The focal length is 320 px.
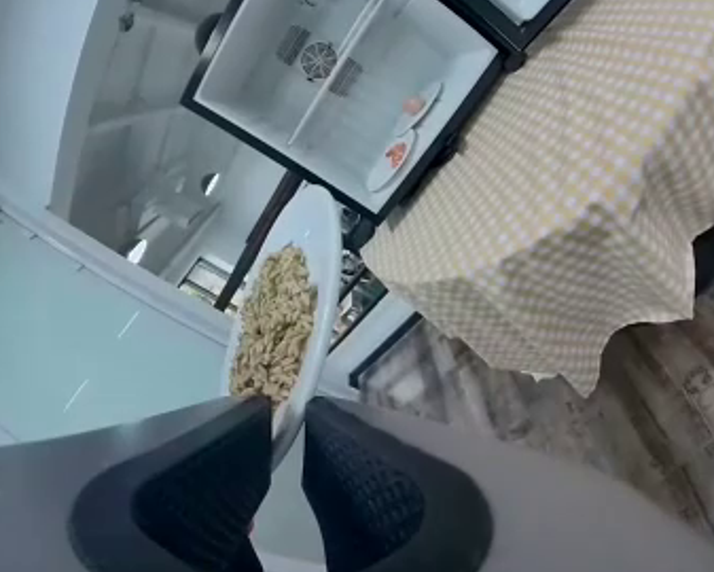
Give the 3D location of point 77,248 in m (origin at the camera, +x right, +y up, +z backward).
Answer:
(-1.440, 0.157, -1.261)

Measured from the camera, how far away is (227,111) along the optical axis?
0.494 meters

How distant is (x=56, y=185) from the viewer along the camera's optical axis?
1.212 meters

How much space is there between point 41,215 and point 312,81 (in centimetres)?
171.0

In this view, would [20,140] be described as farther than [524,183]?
Yes

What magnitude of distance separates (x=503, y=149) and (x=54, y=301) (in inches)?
66.57

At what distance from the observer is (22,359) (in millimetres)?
814

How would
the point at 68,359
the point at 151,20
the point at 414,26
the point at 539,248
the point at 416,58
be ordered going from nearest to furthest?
1. the point at 539,248
2. the point at 414,26
3. the point at 416,58
4. the point at 68,359
5. the point at 151,20

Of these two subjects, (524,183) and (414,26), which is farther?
(414,26)

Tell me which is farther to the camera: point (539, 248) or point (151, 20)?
point (151, 20)

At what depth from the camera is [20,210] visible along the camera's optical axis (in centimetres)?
109.6

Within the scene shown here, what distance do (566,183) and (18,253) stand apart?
1.970 meters

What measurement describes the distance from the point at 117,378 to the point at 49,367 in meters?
0.279

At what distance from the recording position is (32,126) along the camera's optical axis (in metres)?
1.009

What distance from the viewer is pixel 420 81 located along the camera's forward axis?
0.654m

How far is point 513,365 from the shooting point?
631mm

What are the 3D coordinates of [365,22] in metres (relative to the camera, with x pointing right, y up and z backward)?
(0.035, 0.449, -0.450)

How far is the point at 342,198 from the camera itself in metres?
0.595

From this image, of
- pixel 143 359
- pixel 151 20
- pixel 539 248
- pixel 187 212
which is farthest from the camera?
pixel 187 212

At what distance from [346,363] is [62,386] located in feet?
4.577

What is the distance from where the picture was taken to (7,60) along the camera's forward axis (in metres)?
0.795

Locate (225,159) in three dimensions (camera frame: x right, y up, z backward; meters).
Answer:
(-1.754, 1.715, -3.871)

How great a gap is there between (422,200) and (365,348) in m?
1.255
